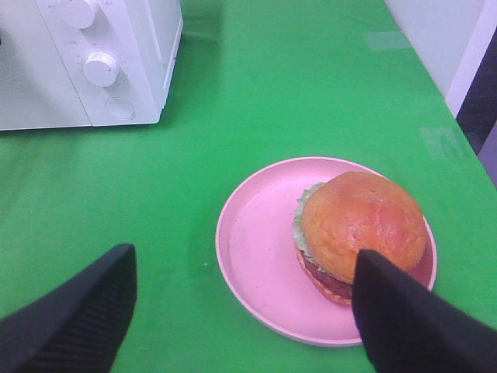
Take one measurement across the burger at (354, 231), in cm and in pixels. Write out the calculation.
Actual size ≈ 11.5 cm
Endpoints: (300, 262), (413, 199)
Apparent size = √((413 − 300)² + (262 − 199)²) = 129 px
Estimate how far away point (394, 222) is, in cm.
30.9
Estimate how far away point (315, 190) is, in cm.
37.3
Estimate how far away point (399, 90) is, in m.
0.564
